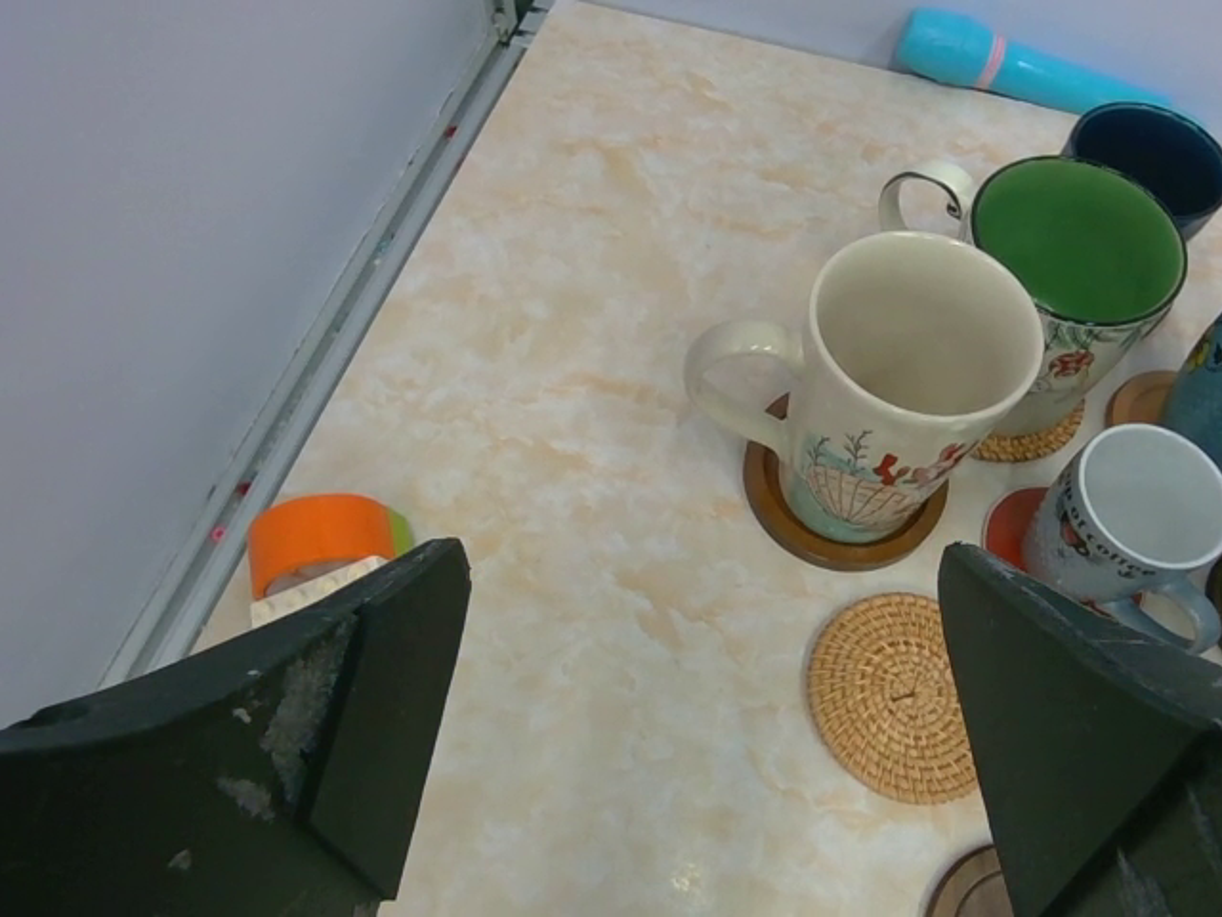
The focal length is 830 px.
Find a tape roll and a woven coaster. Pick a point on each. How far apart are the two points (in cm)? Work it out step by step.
Tape roll: at (323, 541), depth ~ 36.1 cm
Woven coaster: at (894, 698), depth ~ 39.1 cm
Offset across the image ~ 26.9 cm
Depth offset = 39.1 - 36.1 = 3.0 cm
Straight-line distance = sqrt(offset across the image**2 + depth offset**2) = sqrt(26.9**2 + 3.0**2) = 27.1 cm
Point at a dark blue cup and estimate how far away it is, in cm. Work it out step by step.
Pixel: (1152, 161)
Edge pixels: (1090, 109), (1221, 205)
Size in pixels = sqrt((1221 - 1090)**2 + (205 - 109)**2) = 162 px
Actual size ~ 8.8 cm
Depth = focal length * actual size / size in pixels = 830 * 8.8 / 162 = 45.1 cm
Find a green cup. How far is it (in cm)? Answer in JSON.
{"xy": [1079, 258], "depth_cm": 41.9}
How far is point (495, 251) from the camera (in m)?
0.51
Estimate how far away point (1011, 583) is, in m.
0.12
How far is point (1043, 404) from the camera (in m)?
0.43
